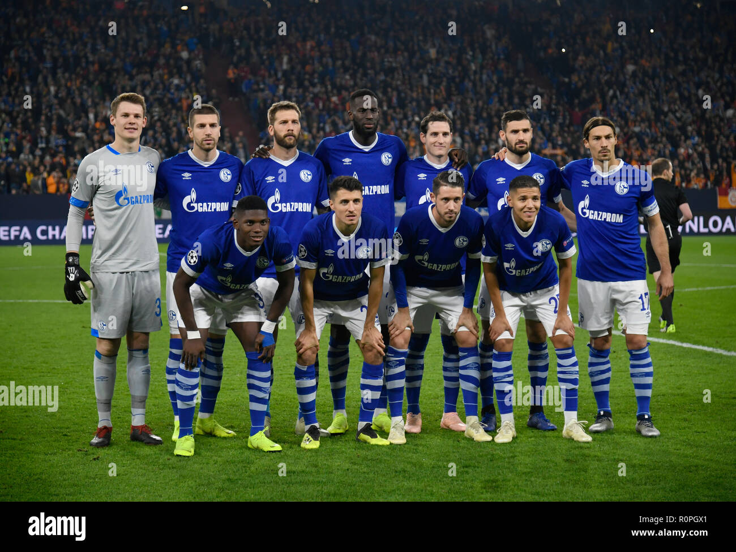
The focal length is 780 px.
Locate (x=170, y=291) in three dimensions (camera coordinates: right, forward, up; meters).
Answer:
(-1.51, 5.96, -0.12)

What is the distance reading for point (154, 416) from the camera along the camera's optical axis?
21.2 ft

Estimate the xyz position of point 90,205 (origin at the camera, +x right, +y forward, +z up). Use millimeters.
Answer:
(-2068, 5844, 530)

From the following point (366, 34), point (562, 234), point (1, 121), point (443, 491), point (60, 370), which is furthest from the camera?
point (366, 34)

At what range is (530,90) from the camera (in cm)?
3095

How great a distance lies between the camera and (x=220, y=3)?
108 feet

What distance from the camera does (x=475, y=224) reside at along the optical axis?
226 inches

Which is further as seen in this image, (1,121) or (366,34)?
(366,34)

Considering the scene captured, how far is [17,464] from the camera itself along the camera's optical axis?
16.8ft

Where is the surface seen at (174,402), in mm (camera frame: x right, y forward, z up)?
(-1474, 5969, -965)

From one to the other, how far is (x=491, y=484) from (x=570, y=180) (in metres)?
2.64

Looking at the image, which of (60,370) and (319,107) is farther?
(319,107)

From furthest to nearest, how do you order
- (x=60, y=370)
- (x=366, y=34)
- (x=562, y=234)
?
(x=366, y=34), (x=60, y=370), (x=562, y=234)

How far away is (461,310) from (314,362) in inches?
46.9

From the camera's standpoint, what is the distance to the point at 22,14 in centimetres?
2914

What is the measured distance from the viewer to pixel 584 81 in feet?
102

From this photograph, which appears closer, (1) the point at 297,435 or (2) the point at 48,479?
(2) the point at 48,479

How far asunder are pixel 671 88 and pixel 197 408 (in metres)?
28.8

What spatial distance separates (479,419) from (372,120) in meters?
2.56

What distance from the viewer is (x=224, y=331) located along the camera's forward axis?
19.2 ft

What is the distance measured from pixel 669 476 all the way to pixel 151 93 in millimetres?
26473

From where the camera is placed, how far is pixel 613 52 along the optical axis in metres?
32.2

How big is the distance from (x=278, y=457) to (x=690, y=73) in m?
30.7
